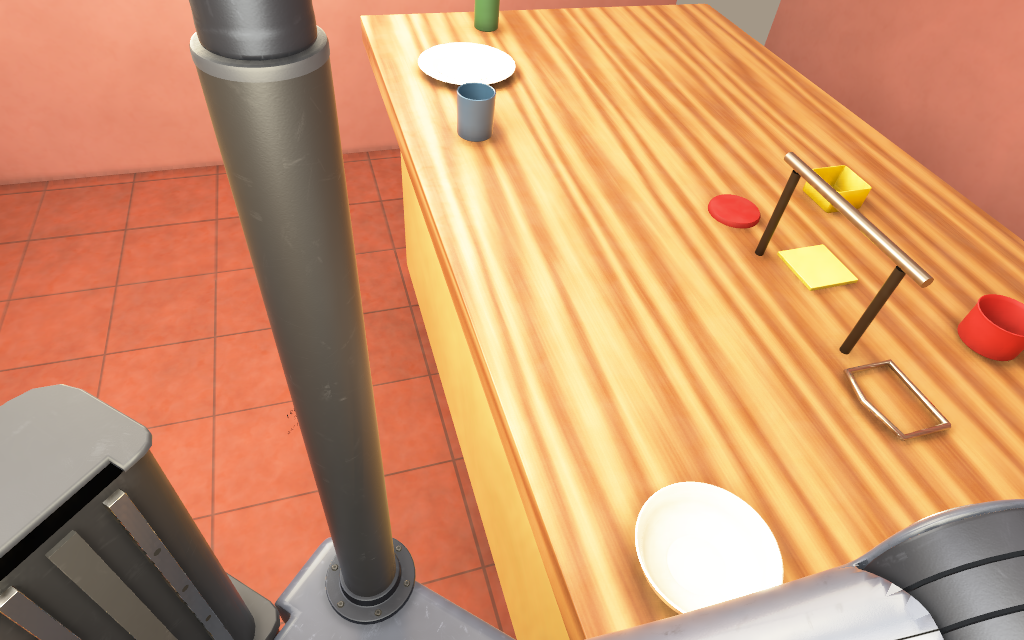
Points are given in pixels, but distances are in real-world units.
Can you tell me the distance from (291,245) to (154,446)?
180.9 centimetres

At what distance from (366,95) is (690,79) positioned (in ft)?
5.358

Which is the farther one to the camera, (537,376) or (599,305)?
(599,305)

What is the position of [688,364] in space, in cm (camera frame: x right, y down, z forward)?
(26.2, 6.6, 92.5)

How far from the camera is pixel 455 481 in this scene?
1791mm

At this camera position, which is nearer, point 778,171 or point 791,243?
point 791,243

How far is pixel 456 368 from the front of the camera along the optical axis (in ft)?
5.382

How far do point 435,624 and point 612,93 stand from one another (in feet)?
4.220

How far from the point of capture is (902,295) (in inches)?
42.32

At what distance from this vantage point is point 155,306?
2167mm

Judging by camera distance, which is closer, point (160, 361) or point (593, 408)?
point (593, 408)

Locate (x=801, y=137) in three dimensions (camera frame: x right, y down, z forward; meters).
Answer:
(0.670, -0.422, 1.441)

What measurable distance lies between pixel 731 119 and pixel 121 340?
77.63 inches

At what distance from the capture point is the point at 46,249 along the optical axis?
91.37 inches

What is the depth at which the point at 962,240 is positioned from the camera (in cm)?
120.4

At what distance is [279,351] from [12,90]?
9.094 feet

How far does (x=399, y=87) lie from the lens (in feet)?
4.778

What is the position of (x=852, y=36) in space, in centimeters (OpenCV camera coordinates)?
(157.7, -131.3, 288.5)

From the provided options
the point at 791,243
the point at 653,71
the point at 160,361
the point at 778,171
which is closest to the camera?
the point at 791,243

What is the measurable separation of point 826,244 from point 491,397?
0.714m

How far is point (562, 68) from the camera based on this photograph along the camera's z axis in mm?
1597

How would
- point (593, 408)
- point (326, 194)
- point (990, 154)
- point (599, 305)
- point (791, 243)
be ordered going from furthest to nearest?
point (990, 154)
point (791, 243)
point (599, 305)
point (593, 408)
point (326, 194)

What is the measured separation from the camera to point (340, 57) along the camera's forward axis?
8.550 ft
